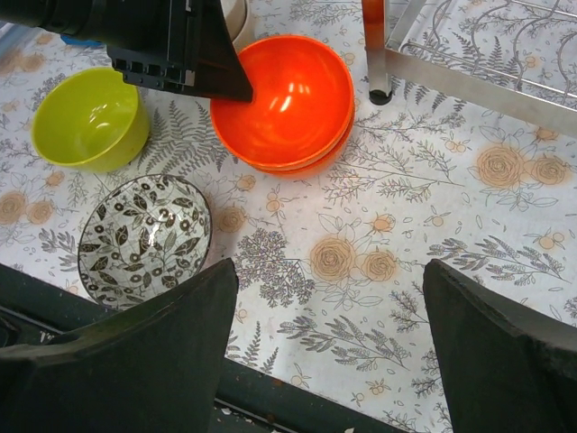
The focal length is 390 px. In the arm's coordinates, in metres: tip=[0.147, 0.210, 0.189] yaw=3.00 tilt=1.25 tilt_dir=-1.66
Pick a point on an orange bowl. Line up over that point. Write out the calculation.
Orange bowl: at (280, 131)
Going straight down, the gripper lands at: (368, 324)
Offset right in the picture: about -0.068 m
Offset up in the picture: about 0.163 m
Picture right, in the arm's axes = (cos(yaw), sin(yaw)) = (cos(3.00), sin(3.00)) = (-0.990, 0.141)
Picture up, in the arm's axes = (-sin(yaw), cos(yaw)) = (-0.141, -0.990)
Move = offset right * picture right + offset up * picture up = -0.068 * (-0.990, 0.141) + 0.163 * (-0.141, -0.990) = (0.044, -0.171) m
New position = tip + move = (0.147, 0.210) + (0.044, -0.171) = (0.191, 0.039) m
Length of the move = sqrt(0.044^2 + (-0.171)^2) = 0.177 m
Lined up before the move (within 0.02 m)? 0.177 >= 0.02, so no
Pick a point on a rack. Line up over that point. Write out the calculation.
Rack: at (572, 95)
Going straight down, the gripper lands at: (368, 324)
Offset right in the picture: about 0.198 m
Offset up in the picture: about 0.200 m
Picture right, in the arm's axes = (cos(yaw), sin(yaw)) = (cos(3.00), sin(3.00)) = (-0.990, 0.141)
Picture up, in the arm's axes = (-sin(yaw), cos(yaw)) = (-0.141, -0.990)
Move = offset right * picture right + offset up * picture up = 0.198 * (-0.990, 0.141) + 0.200 * (-0.141, -0.990) = (-0.224, -0.170) m
New position = tip + move = (0.147, 0.210) + (-0.224, -0.170) = (-0.077, 0.040) m
Length of the move = sqrt((-0.224)^2 + (-0.170)^2) = 0.281 m
Lined up before the move (within 0.02 m)? 0.281 >= 0.02, so no
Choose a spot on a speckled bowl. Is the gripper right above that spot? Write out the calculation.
Speckled bowl: at (145, 239)
Going straight down, the gripper lands at: (368, 324)
Offset right in the picture: about -0.202 m
Offset up in the picture: about 0.078 m
Picture right, in the arm's axes = (cos(yaw), sin(yaw)) = (cos(3.00), sin(3.00)) = (-0.990, 0.141)
Picture up, in the arm's axes = (-sin(yaw), cos(yaw)) = (-0.141, -0.990)
Move = offset right * picture right + offset up * picture up = -0.202 * (-0.990, 0.141) + 0.078 * (-0.141, -0.990) = (0.189, -0.106) m
New position = tip + move = (0.147, 0.210) + (0.189, -0.106) = (0.336, 0.104) m
Length of the move = sqrt(0.189^2 + (-0.106)^2) = 0.217 m
Lined up (within 0.02 m)? 0.217 >= 0.02, so no
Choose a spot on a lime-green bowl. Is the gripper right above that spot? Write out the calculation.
Lime-green bowl: at (92, 117)
Going straight down, the gripper lands at: (368, 324)
Offset right in the picture: about -0.288 m
Offset up in the picture: about 0.220 m
Picture right, in the arm's axes = (cos(yaw), sin(yaw)) = (cos(3.00), sin(3.00)) = (-0.990, 0.141)
Picture up, in the arm's axes = (-sin(yaw), cos(yaw)) = (-0.141, -0.990)
Move = offset right * picture right + offset up * picture up = -0.288 * (-0.990, 0.141) + 0.220 * (-0.141, -0.990) = (0.254, -0.258) m
New position = tip + move = (0.147, 0.210) + (0.254, -0.258) = (0.401, -0.048) m
Length of the move = sqrt(0.254^2 + (-0.258)^2) = 0.362 m
Lined up (within 0.02 m)? 0.362 >= 0.02, so no
